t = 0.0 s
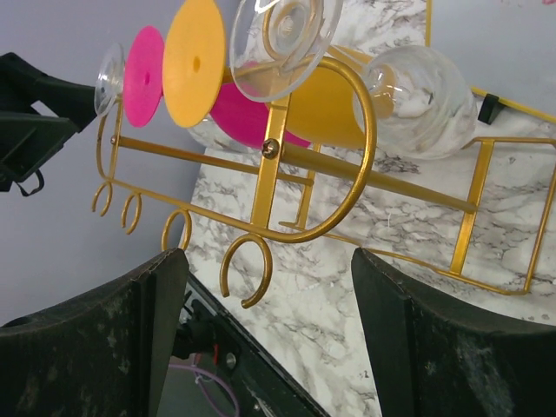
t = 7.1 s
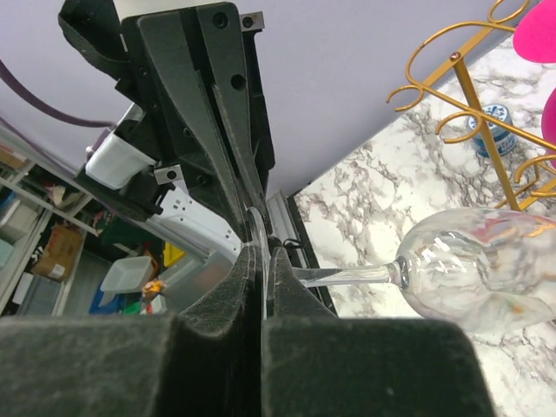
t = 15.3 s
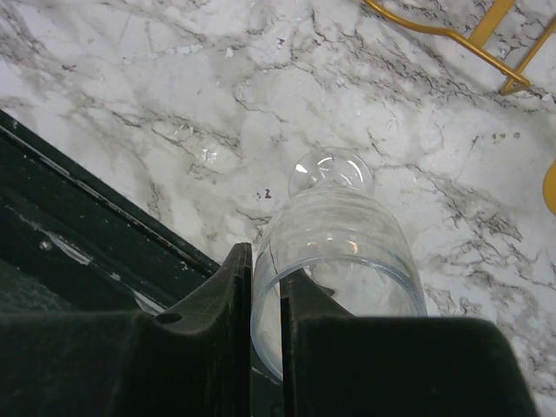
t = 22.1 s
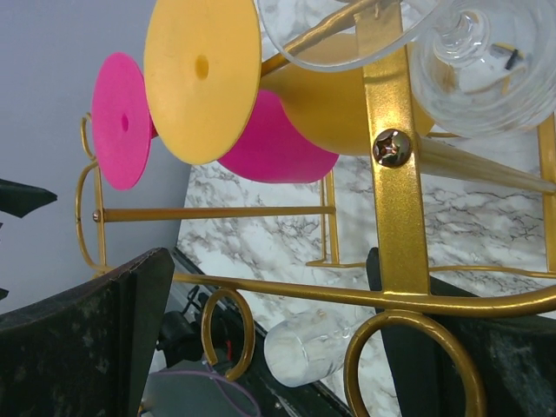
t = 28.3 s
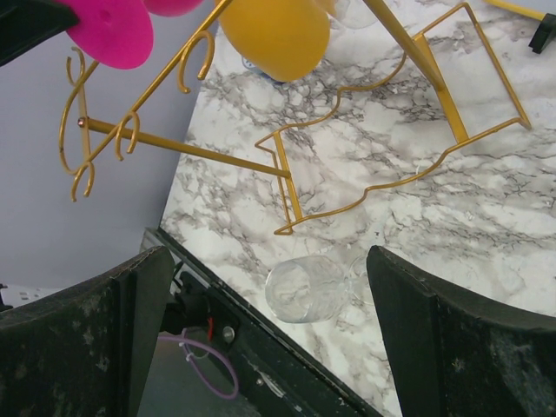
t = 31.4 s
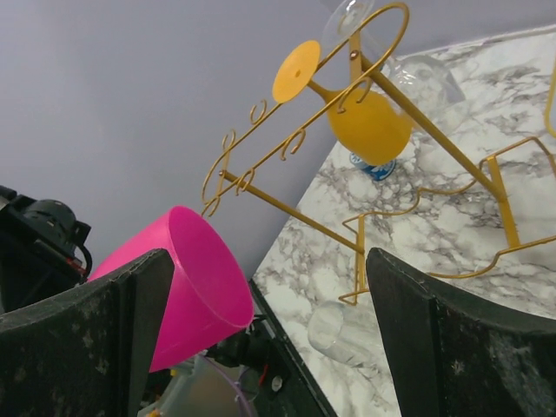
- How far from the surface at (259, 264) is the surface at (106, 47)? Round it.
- 67 centimetres
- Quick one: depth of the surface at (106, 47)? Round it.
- 73 centimetres
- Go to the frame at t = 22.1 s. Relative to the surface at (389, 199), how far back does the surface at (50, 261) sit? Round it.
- 62 centimetres
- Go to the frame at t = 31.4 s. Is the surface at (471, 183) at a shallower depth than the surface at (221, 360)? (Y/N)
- Y
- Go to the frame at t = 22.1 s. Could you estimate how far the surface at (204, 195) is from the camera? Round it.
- 76 centimetres
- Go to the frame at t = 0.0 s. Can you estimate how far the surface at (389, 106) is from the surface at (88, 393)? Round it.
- 21 centimetres
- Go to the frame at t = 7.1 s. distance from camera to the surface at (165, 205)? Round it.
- 56 centimetres
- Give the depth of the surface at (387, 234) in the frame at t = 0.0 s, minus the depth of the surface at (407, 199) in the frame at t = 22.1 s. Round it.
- 38 centimetres
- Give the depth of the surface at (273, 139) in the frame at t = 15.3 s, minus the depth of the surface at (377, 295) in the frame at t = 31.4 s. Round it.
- 19 centimetres
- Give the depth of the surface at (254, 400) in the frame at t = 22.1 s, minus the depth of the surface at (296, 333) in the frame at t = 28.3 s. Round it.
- 10 centimetres
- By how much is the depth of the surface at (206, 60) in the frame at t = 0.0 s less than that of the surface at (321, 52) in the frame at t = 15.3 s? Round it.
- 10 centimetres
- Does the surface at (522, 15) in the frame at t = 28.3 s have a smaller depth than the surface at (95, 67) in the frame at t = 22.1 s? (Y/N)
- Y
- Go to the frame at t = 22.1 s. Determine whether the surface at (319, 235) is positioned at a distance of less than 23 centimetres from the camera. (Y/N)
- N
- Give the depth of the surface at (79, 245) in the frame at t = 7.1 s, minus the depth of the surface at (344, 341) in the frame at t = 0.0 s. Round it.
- 198 centimetres
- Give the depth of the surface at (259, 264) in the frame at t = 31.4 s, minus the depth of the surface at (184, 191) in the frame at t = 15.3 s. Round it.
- 67 centimetres
